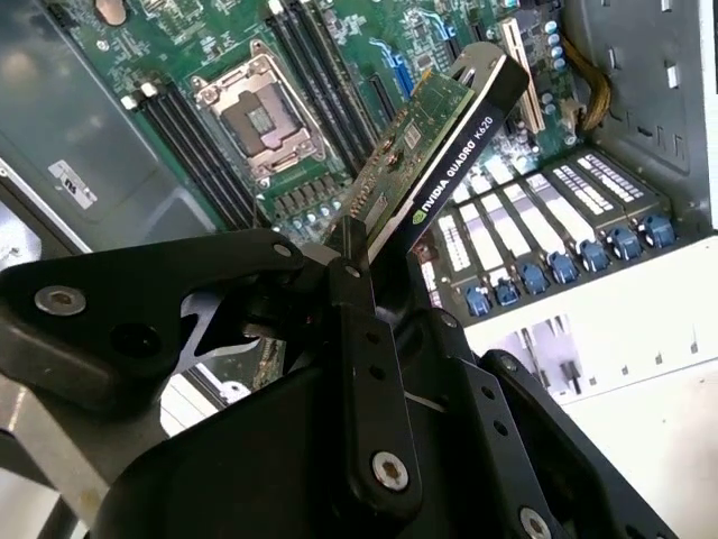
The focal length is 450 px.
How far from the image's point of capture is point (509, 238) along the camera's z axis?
12.92 inches

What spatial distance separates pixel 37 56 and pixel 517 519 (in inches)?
14.45

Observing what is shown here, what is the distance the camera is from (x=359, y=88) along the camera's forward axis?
0.343 metres

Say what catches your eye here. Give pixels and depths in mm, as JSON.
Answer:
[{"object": "black shroud", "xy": [451, 155], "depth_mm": 125}, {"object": "green circuit board", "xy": [406, 136], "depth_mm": 151}]

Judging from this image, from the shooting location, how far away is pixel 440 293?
0.339m

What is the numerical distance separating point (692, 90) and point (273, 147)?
280mm

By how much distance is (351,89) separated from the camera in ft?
1.125

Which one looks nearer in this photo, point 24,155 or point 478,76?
point 478,76

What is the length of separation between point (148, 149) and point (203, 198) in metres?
0.059

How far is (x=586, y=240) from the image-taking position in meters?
0.291

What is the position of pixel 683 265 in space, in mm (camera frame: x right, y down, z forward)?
(191, -2, 257)

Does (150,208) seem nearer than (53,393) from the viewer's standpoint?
No

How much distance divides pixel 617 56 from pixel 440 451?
0.969ft

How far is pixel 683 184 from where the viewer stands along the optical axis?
259 mm

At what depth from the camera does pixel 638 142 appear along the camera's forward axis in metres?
0.293

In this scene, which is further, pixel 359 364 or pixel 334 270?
pixel 334 270

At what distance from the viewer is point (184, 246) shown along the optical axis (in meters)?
0.093

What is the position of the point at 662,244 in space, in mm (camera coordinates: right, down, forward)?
(188, -15, 271)
